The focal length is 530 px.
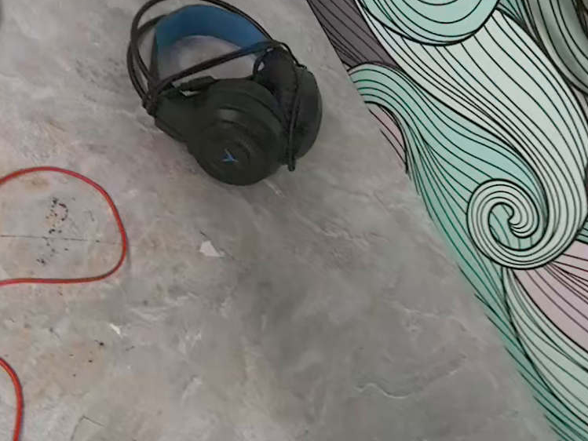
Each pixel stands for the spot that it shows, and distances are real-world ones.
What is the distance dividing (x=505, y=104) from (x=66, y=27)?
19.24 inches

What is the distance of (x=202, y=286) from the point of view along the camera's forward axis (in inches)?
20.09

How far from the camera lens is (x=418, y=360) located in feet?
1.999

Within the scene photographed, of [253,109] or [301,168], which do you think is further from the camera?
[301,168]

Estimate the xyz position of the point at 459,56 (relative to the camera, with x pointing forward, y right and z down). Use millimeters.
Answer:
(634, 203, -188)

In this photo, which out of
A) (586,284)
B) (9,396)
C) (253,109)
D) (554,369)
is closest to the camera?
(9,396)

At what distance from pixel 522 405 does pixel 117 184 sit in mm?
539

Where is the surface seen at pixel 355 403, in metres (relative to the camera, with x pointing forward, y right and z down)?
(0.548, 0.064, 0.173)

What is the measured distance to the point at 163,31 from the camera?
559 mm

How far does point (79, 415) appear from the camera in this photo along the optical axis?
16.63 inches

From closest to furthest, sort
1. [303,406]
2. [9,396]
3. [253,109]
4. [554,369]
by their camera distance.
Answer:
[9,396], [253,109], [303,406], [554,369]

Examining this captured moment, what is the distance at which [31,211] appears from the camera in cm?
45.7

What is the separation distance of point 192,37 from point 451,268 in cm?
42.0

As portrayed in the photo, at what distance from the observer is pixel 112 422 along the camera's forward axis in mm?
432

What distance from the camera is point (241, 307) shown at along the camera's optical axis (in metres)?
0.523

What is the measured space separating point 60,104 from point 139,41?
4.72 inches

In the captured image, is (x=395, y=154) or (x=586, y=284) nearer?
(x=586, y=284)

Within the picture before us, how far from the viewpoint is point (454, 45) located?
0.634 metres

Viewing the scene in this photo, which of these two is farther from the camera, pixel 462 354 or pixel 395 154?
pixel 395 154

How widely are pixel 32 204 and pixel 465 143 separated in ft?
1.615

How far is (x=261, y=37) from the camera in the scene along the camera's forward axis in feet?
1.966

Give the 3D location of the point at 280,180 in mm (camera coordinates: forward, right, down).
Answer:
(603, -13, -44)

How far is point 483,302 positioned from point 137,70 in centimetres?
51.2
